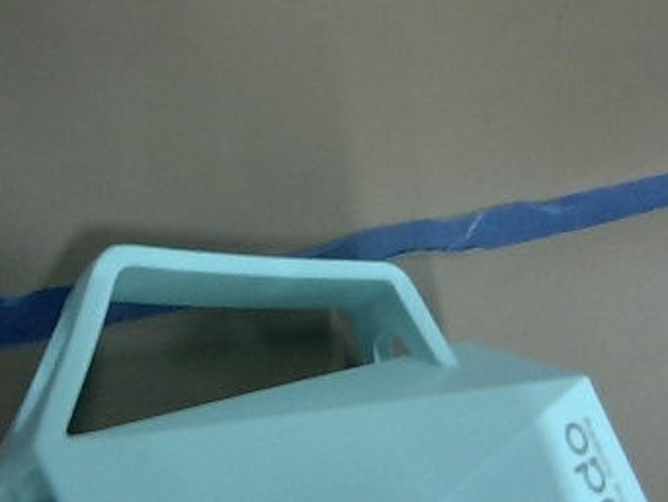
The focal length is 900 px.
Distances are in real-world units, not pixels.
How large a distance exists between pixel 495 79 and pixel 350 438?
116mm

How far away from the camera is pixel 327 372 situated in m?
0.206

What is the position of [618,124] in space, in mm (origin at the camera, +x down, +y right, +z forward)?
(-35, 78, 255)

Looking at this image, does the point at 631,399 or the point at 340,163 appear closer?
the point at 340,163

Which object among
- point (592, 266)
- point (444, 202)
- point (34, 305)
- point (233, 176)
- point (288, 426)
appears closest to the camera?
point (288, 426)

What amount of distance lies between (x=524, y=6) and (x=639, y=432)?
12.6 centimetres

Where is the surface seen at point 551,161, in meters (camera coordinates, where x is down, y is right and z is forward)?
(-0.024, 0.057, 0.242)

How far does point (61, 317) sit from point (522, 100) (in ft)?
0.432

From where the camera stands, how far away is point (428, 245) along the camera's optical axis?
220 millimetres

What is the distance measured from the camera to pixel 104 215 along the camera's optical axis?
6.87 inches

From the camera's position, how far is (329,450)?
0.144 m

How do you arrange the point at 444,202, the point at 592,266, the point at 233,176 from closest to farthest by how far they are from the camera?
the point at 233,176 → the point at 444,202 → the point at 592,266

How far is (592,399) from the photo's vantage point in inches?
6.97

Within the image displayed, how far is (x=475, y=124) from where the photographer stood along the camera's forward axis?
0.226m

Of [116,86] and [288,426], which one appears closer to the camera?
[288,426]

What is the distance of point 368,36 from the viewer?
0.679ft

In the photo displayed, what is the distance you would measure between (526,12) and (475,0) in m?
0.017

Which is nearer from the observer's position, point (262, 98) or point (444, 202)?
point (262, 98)

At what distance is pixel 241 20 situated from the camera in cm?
18.9

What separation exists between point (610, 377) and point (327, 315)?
0.322ft

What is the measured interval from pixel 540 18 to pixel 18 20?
0.443 ft

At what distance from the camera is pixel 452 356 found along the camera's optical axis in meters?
0.184

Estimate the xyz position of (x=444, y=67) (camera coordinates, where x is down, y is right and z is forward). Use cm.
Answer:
(-4.5, 2.7, 22.0)
